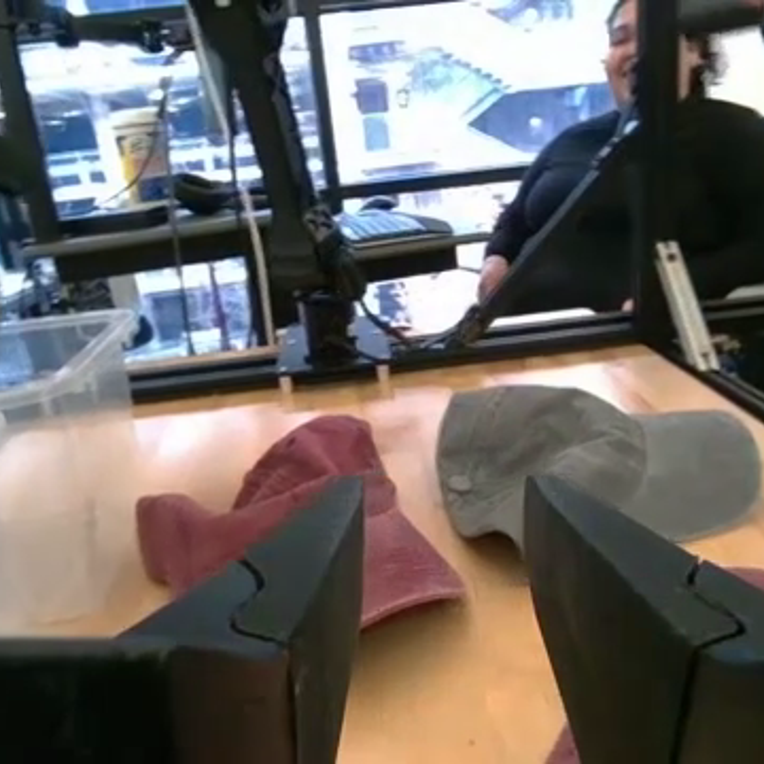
Determine whether the grey hat at (669,465) is within 30 cm of the end-effector fingertips. Write 1 for yes and 0 for no.
Answer: 0
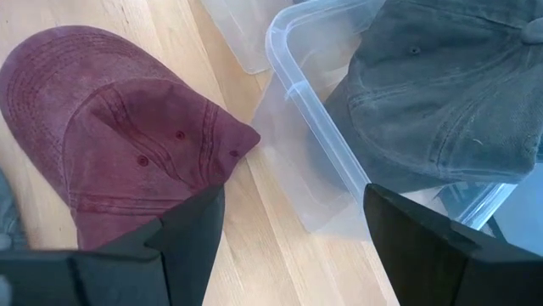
Determine whether the grey hat at (12,234) is within 60 cm of the end-effector fingertips. Write 1 for yes and 0 for no.
Answer: 1
